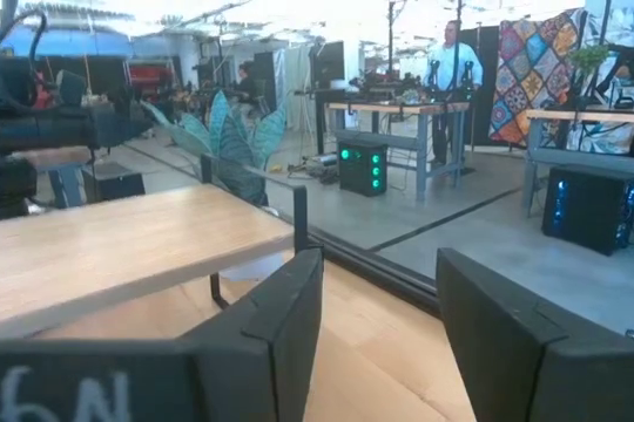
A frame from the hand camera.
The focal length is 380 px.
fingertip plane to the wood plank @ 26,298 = 0.116 meters
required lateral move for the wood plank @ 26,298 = Left
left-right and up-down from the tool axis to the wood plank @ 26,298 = 0.222 meters left, then 0.087 meters down
